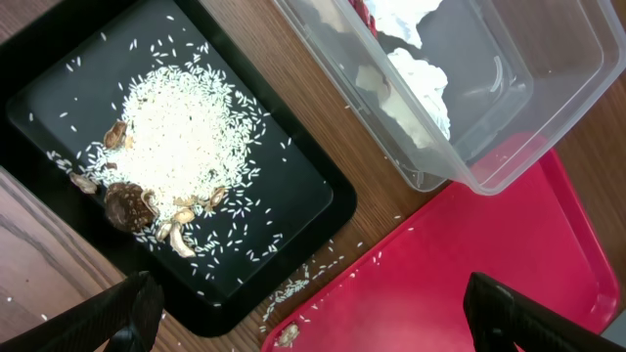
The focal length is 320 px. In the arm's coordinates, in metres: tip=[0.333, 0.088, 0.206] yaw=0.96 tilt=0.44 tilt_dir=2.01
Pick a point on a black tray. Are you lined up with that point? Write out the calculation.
Black tray: pixel (300, 187)
Spot straight below the gripper: (259, 194)
Error right in the picture ≈ 0.040 m
Error up in the picture ≈ 0.006 m
Picture right, in the arm's axes = (cos(yaw), sin(yaw)) = (cos(0.96), sin(0.96)) = (0.574, 0.819)
Picture up, in the arm's axes = (-sin(yaw), cos(yaw)) = (-0.819, 0.574)
Move = error right · picture right + error up · picture up = 0.040 · (0.574, 0.819) + 0.006 · (-0.819, 0.574) = (0.018, 0.036) m
Goal = tip + move = (0.333, 0.088) + (0.018, 0.036) = (0.351, 0.124) m
Length of the move = √(0.018² + 0.036²) = 0.040 m
Lined up (within 0.02 m)? 0.040 ≥ 0.02, so no
